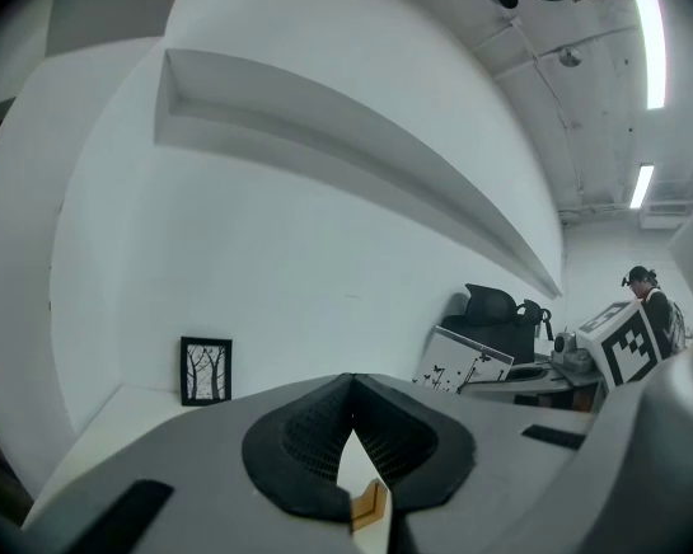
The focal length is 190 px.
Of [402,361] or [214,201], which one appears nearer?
[214,201]

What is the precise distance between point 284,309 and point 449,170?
0.650 m

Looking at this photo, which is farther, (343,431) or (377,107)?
(377,107)

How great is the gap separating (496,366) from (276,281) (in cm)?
43.5

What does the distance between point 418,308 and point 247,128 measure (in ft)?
2.495

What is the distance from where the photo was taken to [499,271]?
1017 millimetres

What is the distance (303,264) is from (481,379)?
1.379 feet

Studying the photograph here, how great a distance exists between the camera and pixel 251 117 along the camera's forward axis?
0.392m

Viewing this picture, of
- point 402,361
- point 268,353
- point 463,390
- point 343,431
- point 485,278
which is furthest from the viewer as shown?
point 485,278

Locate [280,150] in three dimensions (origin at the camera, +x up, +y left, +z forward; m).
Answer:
(0.329, 0.173, 0.435)

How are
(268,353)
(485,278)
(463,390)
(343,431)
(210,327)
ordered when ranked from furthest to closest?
(485,278)
(268,353)
(210,327)
(463,390)
(343,431)

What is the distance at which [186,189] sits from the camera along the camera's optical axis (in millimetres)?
340

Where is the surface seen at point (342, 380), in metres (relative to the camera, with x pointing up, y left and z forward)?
(-0.057, 0.002, 0.097)

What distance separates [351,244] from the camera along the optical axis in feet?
1.749

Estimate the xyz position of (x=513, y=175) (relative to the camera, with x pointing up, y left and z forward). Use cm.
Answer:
(59.2, -95.6, 81.8)

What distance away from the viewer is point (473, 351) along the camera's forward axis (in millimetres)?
169

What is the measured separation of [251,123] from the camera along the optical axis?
1.294 feet

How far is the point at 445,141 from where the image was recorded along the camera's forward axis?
1.616 feet

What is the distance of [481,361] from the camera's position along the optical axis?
162 mm

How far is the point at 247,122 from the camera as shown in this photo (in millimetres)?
390

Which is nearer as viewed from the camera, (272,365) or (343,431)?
(343,431)

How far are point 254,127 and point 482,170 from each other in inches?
31.59

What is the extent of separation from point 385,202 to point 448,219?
348 millimetres
